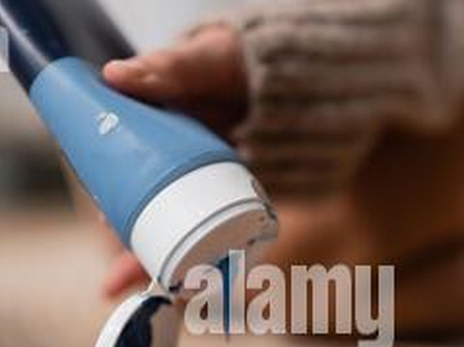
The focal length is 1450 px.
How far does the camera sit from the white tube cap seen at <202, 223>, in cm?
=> Approximately 34.5 cm.
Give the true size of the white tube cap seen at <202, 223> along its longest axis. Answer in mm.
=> Approximately 34 mm.
